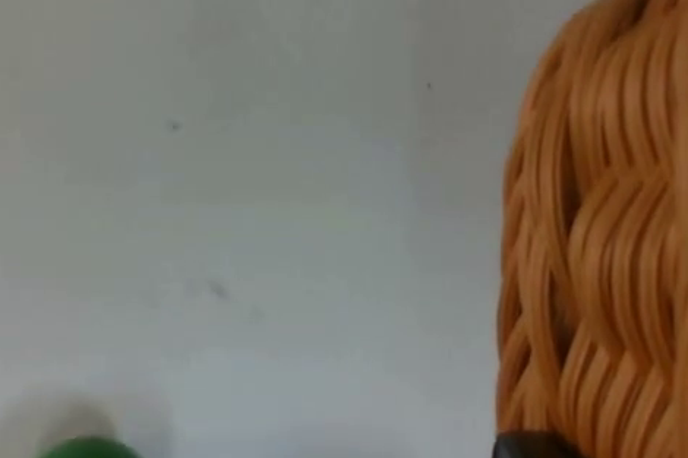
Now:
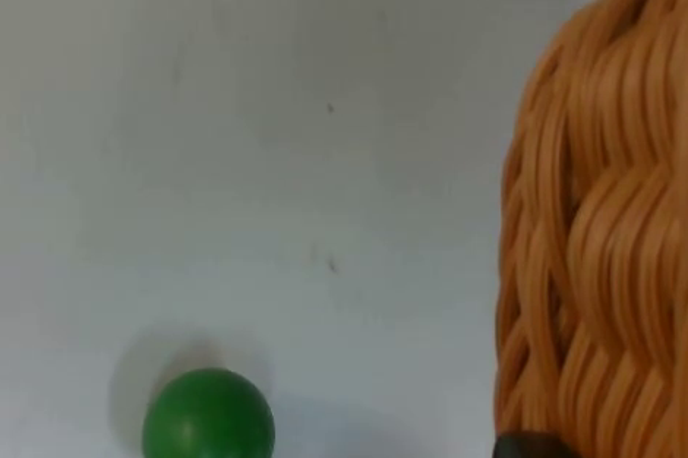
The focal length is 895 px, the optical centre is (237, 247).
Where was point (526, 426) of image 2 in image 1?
on the gripper
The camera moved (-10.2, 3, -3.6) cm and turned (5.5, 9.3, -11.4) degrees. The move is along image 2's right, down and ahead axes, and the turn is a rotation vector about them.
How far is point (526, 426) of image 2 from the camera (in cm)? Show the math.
Match in image 1: it moves with the camera, so can't triangulate
Estimated depth ≈ 13.5 cm
